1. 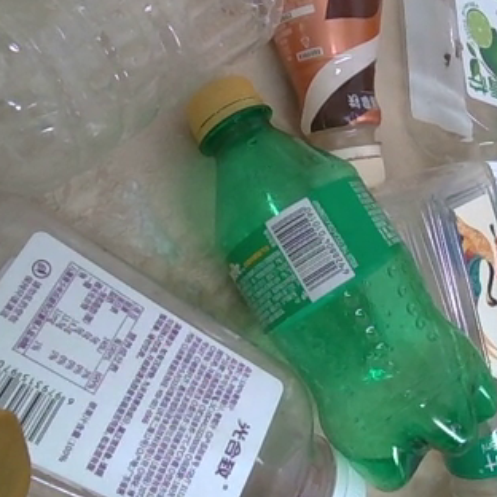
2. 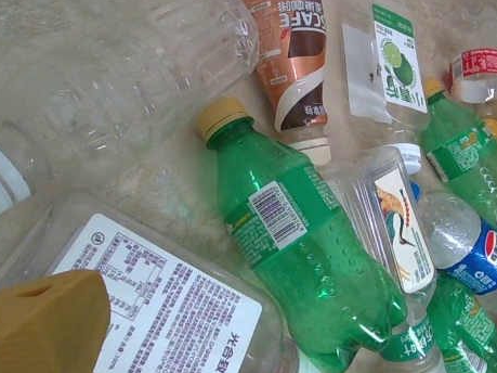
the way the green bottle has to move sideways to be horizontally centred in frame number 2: left.
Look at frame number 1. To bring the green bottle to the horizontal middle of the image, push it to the left.
